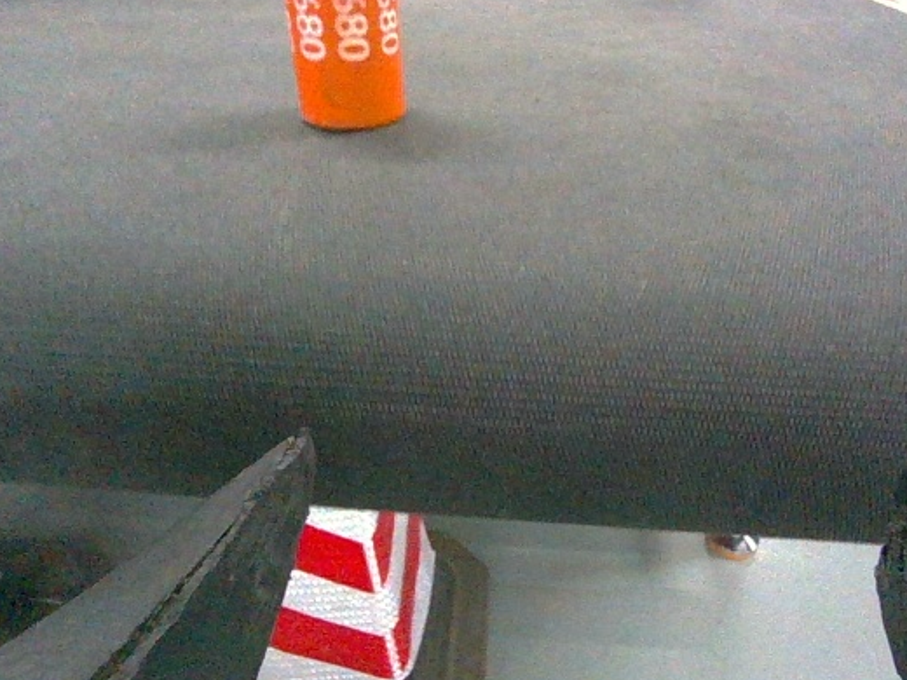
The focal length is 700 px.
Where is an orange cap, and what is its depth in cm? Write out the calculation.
Position in the image: (339, 16)
Opposite edges: (288, 22), (399, 13)
Apparent span = sqrt((399 - 288)^2 + (22 - 13)^2) = 111 px
Actual span ≈ 4.4 cm
Distance = focal length * actual span / apparent span = 700 * 4.4 / 111 = 27.7 cm
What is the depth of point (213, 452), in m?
0.199
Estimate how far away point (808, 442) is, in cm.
19.2
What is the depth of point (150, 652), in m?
0.064
